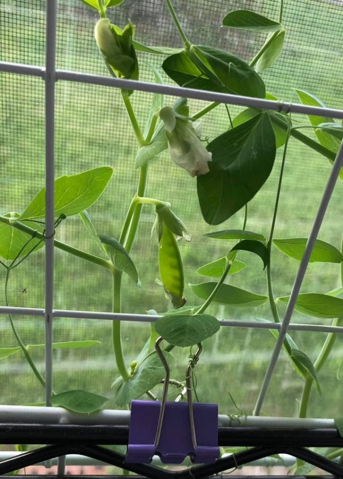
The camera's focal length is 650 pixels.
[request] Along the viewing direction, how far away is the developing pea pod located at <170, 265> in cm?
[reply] 25.3 centimeters
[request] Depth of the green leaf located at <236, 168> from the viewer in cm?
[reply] 22.4 centimeters
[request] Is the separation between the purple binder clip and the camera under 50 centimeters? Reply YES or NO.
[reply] YES
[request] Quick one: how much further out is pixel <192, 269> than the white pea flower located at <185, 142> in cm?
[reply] 6.5 centimeters
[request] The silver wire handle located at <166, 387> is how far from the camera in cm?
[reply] 24.6 centimeters
